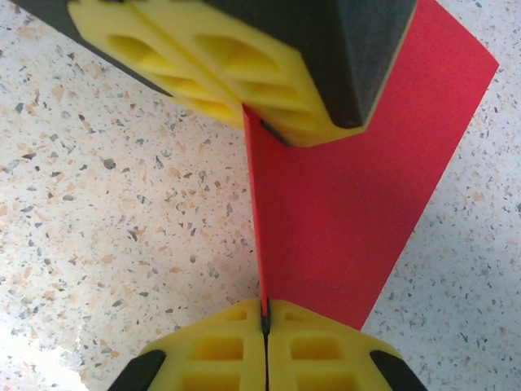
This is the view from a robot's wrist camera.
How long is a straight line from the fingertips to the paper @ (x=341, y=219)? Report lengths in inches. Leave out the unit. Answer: 1.8
